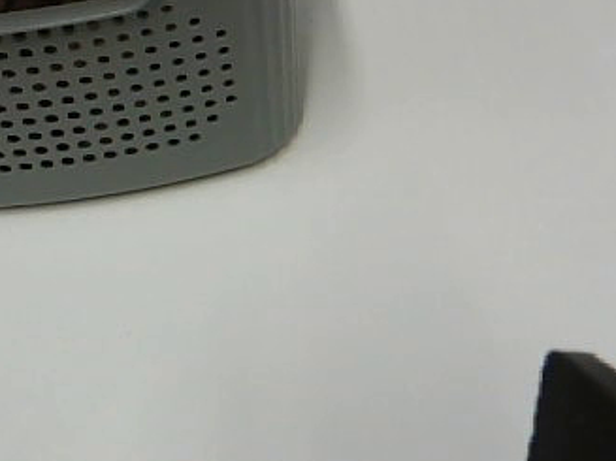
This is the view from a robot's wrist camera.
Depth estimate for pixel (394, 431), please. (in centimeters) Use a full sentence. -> From the viewpoint of this photo, pixel (394, 431) is 38.9 centimetres away.
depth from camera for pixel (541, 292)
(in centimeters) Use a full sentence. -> Along the camera's viewing axis, pixel (541, 292) is 42.6 centimetres out.
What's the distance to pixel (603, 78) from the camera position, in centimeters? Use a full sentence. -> Looking through the camera, pixel (603, 78) is about 50.5 centimetres away.
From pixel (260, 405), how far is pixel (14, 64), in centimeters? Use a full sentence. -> The distance from pixel (260, 405) to pixel (14, 64) is 17.8 centimetres.
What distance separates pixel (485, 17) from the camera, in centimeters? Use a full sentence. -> The z-distance from the camera to pixel (485, 17) is 53.9 centimetres.
